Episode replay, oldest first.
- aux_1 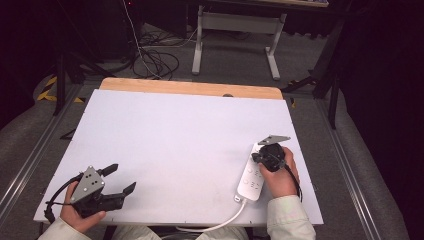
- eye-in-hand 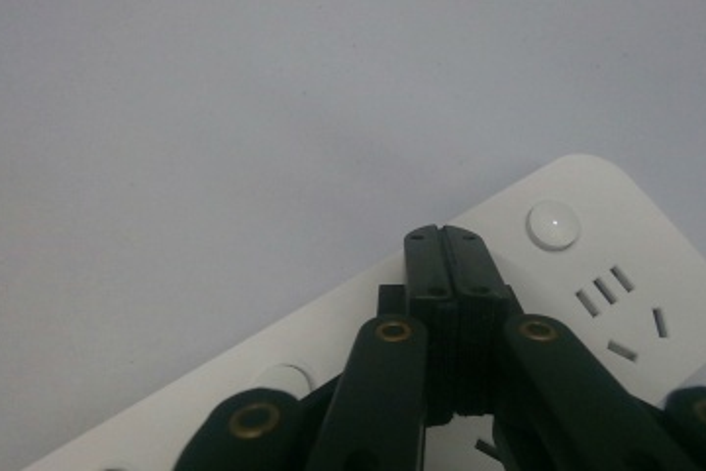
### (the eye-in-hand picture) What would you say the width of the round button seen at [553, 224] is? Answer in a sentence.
That'd be about 1.5 centimetres.

